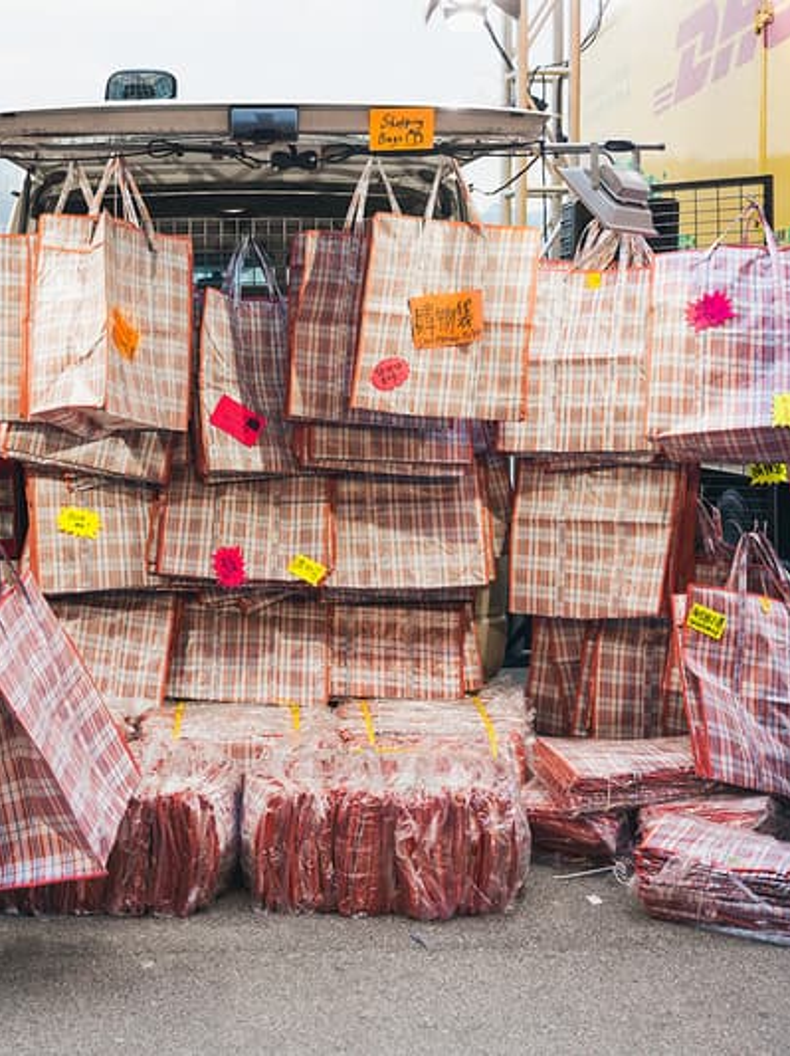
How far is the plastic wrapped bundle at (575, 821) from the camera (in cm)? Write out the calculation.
Opposite edges: (521, 799), (632, 834)
Actual size ≈ 35.5 cm
Size in pixels = √((632 − 521)² + (834 − 799)²) = 116 px
Focal length ≈ 1370 px
Depth = focal length × actual size / size in pixels = 1370 × 35.5 / 116 = 419.3 cm
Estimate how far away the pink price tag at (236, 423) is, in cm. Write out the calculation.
Opposite edges: (213, 407), (261, 436)
Actual size ≈ 20.1 cm
Size in pixels = √((261 − 213)² + (436 − 407)²) = 56 px
Depth = focal length × actual size / size in pixels = 1370 × 20.1 / 56 = 491.7 cm
